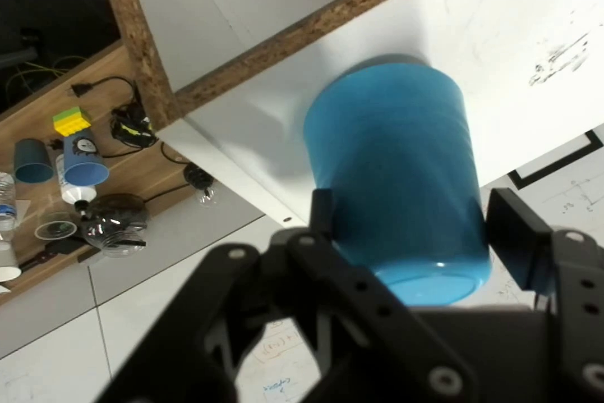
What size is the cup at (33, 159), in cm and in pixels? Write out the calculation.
Physical span ≈ 10.2 cm
Edge pixels: (33, 138), (33, 183)
Span in pixels = 183 − 138 = 45 px
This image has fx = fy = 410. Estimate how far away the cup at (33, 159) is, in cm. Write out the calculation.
Distance from the camera = focal length × physical span ÷ span in pixels = 410 × 10.2 ÷ 45 = 92.9 cm
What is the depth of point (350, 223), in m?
0.151
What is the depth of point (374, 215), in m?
0.147
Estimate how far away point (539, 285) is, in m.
0.128
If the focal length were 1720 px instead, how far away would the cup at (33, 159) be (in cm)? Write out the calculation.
Distance from the camera = focal length × physical span ÷ span in pixels = 1720 × 10.2 ÷ 45 = 389.9 cm
